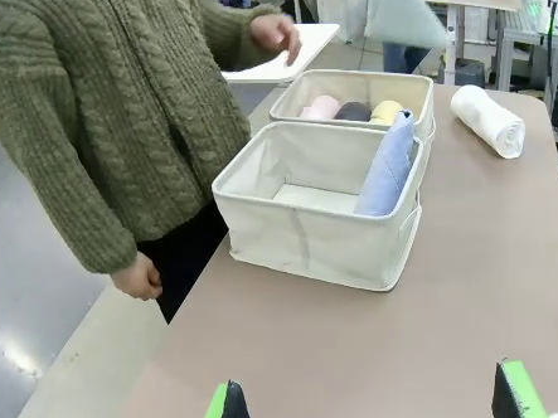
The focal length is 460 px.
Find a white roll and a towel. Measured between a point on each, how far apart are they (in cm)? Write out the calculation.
White roll: at (493, 122), depth ≈ 85.8 cm
Towel: at (389, 171), depth ≈ 65.6 cm
Gap across the image ≈ 28.7 cm
Depth gap = 85.8 - 65.6 = 20.2 cm
Straight-line distance = √(gap across the image² + depth gap²) = √(28.7² + 20.2²) = 35.1 cm
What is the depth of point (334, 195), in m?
0.84
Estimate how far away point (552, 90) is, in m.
2.24
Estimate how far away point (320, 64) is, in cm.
362.1
